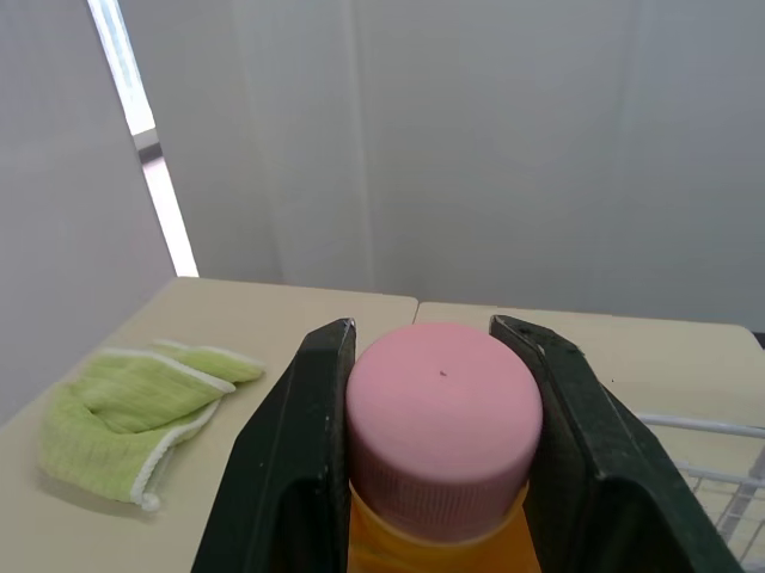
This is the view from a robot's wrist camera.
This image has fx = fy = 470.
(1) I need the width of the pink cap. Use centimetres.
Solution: I'd put it at 2.8 centimeters.
